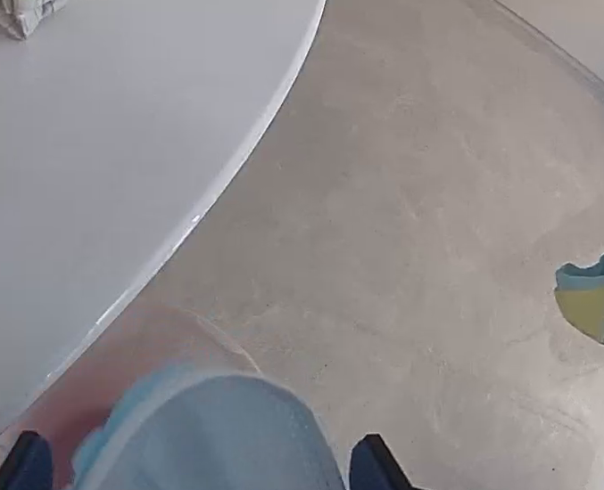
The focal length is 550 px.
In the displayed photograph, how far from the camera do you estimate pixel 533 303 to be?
1367 mm

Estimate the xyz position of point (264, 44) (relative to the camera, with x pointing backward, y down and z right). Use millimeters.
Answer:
(-269, -104, -16)

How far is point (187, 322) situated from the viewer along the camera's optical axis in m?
0.43

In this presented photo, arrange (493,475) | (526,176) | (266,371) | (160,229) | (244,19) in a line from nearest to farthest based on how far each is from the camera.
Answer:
(160,229) < (244,19) < (266,371) < (493,475) < (526,176)

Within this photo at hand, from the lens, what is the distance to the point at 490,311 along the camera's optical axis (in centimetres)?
128.4

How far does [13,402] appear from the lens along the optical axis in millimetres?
153

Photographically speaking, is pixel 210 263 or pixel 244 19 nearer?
pixel 244 19

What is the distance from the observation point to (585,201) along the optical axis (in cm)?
169.5

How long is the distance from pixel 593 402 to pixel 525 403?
30.1 cm

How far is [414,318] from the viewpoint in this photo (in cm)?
117.3

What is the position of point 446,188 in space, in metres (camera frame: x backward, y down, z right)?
(-1.396, -0.151, 0.378)

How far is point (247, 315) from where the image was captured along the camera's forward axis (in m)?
1.01

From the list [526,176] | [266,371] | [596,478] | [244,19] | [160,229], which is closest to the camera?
[160,229]

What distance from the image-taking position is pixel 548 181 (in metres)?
1.63

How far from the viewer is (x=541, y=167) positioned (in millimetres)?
1644

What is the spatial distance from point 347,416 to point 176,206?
0.88m

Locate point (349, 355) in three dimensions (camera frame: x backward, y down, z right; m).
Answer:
(-1.067, 0.215, 0.096)

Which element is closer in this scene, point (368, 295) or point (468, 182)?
point (368, 295)

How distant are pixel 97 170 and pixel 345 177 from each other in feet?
3.55

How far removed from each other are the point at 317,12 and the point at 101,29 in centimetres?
12.7

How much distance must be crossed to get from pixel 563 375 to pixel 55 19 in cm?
142.8

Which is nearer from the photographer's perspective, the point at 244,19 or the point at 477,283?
the point at 244,19

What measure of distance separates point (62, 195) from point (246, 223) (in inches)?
35.78
